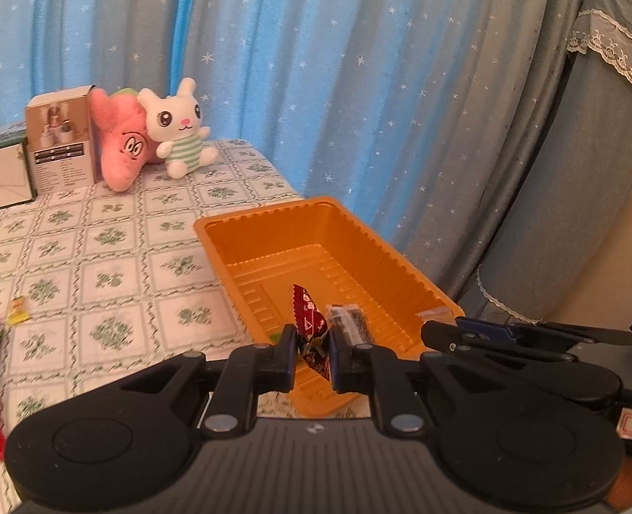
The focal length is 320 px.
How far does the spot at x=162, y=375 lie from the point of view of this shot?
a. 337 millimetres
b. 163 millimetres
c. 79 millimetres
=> c.
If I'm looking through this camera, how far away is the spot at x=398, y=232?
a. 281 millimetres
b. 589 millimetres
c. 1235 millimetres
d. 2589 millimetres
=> c.
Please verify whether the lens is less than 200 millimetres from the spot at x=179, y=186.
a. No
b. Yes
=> a.
